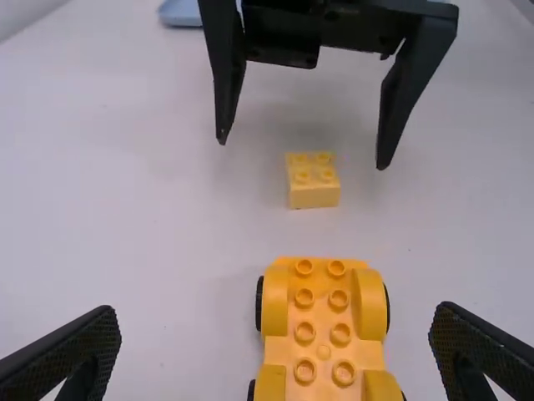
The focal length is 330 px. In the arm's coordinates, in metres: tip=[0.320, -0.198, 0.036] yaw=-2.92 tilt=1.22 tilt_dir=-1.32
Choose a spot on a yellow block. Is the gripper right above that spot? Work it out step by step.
Yellow block: at (314, 181)
Spot straight below the gripper: (285, 372)
Offset right in the image: about 0.020 m
Offset up in the image: about 0.112 m
Image right, in the arm's axes = (cos(yaw), sin(yaw)) = (cos(-2.92), sin(-2.92)) = (-0.976, -0.220)
Image up, in the arm's axes = (-sin(yaw), cos(yaw)) = (0.220, -0.976)
Move = offset right * image right + offset up * image up = 0.020 * (-0.976, -0.220) + 0.112 * (0.220, -0.976) = (0.005, -0.114) m
Goal = tip + move = (0.320, -0.198) + (0.005, -0.114) = (0.325, -0.312) m
Distance to move = sqrt(0.005^2 + (-0.114)^2) = 0.114 m
Lined up (within 0.02 m)? 0.114 >= 0.02, so no
